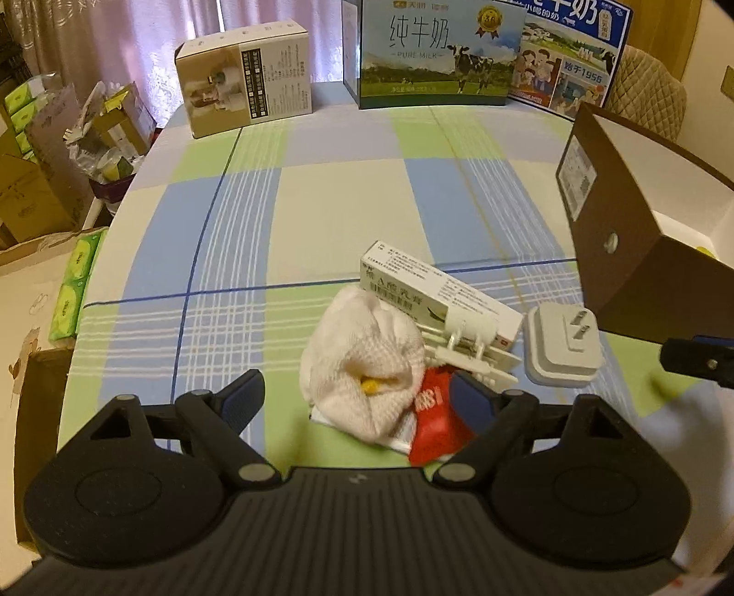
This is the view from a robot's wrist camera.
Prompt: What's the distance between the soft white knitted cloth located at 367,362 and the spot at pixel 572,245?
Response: 27.9 centimetres

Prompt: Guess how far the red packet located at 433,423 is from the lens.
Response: 17.8 centimetres

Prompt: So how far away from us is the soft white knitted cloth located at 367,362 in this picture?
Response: 17.4 centimetres

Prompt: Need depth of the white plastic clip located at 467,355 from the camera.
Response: 20.0 centimetres

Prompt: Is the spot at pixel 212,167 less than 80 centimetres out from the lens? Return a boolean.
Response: True

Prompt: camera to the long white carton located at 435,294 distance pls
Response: 23.1 centimetres

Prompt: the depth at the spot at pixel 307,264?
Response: 29.3 centimetres

